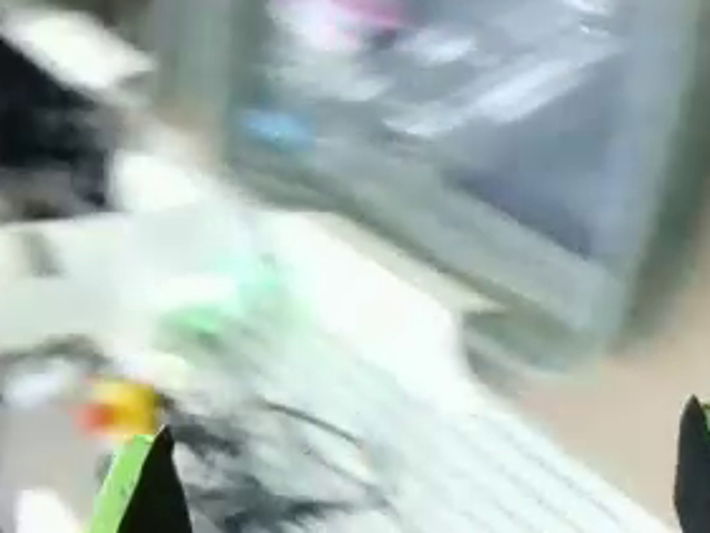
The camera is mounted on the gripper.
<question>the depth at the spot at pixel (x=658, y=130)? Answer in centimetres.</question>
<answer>Approx. 34.1 cm</answer>
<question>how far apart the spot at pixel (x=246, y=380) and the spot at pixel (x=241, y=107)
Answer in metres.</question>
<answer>Approx. 0.419 m</answer>
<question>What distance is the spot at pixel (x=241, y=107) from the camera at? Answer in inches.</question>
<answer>Approx. 22.3 in</answer>
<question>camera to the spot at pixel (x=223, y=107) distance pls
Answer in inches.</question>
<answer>Approx. 21.9 in</answer>
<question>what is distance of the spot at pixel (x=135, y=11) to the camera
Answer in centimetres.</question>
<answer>Approx. 73.0 cm</answer>
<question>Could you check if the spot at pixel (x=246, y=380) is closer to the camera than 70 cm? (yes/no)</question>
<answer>No</answer>
